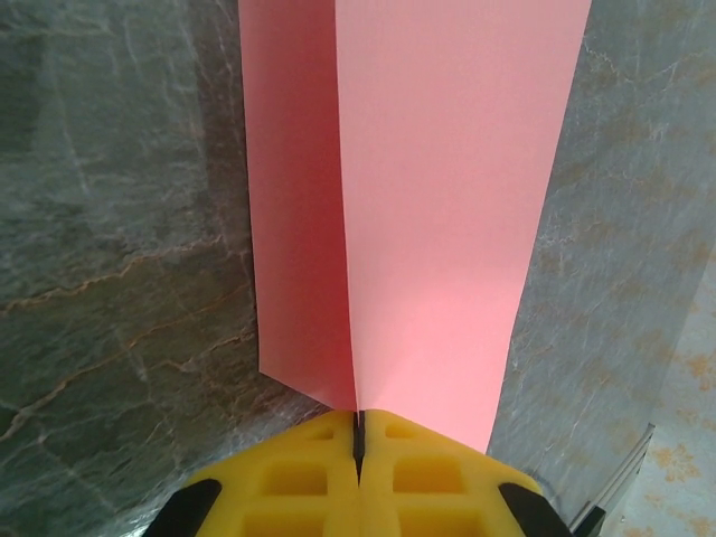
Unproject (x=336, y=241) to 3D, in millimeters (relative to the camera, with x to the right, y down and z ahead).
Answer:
(-3, -5, 78)

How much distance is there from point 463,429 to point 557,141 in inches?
4.37

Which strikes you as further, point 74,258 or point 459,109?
point 459,109

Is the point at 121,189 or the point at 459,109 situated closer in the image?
the point at 121,189

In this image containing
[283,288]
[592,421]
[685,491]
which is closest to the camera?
[283,288]

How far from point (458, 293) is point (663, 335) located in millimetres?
422

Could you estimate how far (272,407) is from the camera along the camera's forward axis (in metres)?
0.099

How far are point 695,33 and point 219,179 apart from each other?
0.272m

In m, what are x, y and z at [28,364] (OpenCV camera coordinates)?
(-0.047, 0.014, 0.063)

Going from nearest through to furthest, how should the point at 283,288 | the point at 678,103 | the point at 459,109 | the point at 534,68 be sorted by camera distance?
the point at 283,288 → the point at 459,109 → the point at 534,68 → the point at 678,103

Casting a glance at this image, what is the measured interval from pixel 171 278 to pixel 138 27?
1.49 inches

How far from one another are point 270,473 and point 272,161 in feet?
0.168

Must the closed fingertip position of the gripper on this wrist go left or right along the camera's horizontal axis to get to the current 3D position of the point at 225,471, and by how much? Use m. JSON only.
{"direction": "left", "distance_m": 0.020}

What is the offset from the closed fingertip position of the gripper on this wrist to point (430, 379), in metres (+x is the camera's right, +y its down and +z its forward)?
(0.023, -0.001, 0.042)

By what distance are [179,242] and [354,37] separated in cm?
4.8

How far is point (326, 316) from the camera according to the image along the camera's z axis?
3.26 inches

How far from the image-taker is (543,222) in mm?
167

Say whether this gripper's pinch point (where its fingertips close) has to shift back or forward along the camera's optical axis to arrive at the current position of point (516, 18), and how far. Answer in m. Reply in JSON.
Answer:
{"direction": "forward", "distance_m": 0.021}

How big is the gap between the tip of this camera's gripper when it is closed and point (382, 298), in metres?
0.031

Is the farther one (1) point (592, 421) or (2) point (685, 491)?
(2) point (685, 491)

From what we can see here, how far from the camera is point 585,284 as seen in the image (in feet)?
0.736

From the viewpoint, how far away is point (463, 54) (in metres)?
0.102

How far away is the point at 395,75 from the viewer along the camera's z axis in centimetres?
8.9

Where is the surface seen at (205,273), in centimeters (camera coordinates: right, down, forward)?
(-2.6, 0.1, 7.8)

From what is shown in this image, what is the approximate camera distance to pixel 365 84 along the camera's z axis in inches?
3.30

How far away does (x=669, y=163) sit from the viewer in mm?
266

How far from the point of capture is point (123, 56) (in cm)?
6.0
